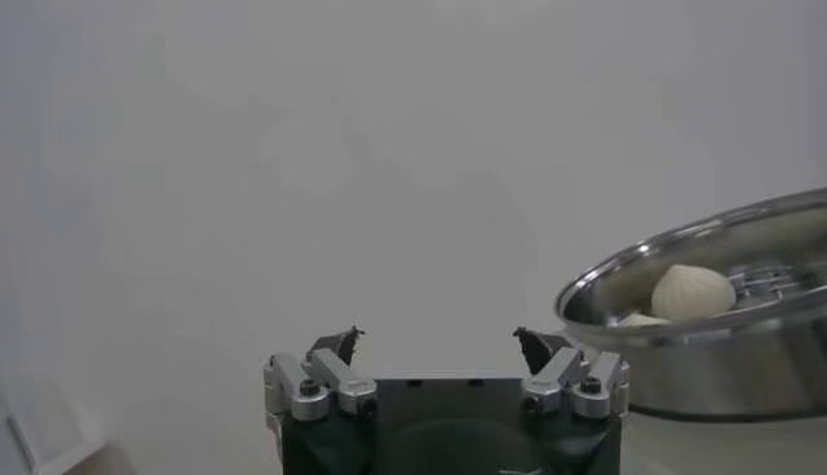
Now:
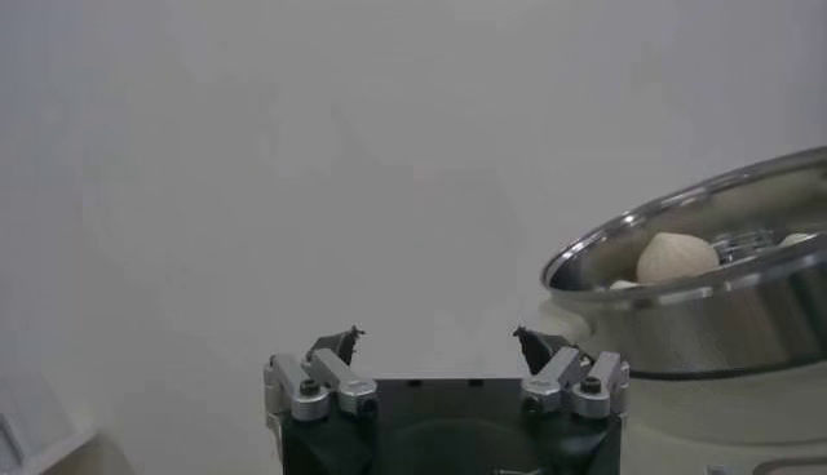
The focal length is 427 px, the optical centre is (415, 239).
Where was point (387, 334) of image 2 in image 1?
[396, 354]
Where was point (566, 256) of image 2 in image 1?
[580, 284]
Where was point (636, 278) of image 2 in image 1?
[651, 309]
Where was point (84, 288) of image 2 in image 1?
[101, 297]
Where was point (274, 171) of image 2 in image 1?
[291, 188]
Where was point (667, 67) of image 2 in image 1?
[684, 96]
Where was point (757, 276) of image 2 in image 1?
[779, 322]
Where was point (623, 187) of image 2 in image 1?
[637, 214]
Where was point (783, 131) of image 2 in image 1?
[801, 161]
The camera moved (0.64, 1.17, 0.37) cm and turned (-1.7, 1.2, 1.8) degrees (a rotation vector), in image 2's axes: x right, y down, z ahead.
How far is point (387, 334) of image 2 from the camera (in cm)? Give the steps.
In image 1: (396, 354)
Lens distortion: small
Without the rotation = (396, 354) rotated by (1.7, -1.2, -1.8) degrees = (391, 341)
Parallax in y = 341 − 334 = 7 px, too small to triangulate
Estimated depth ≈ 67.1 cm
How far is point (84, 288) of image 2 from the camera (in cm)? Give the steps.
In image 1: (101, 297)
Lens distortion: small
Without the rotation = (101, 297) rotated by (1.7, -1.2, -1.8) degrees = (90, 295)
Parallax in y = 295 − 288 = 7 px, too small to triangulate
Estimated depth ≈ 66.1 cm
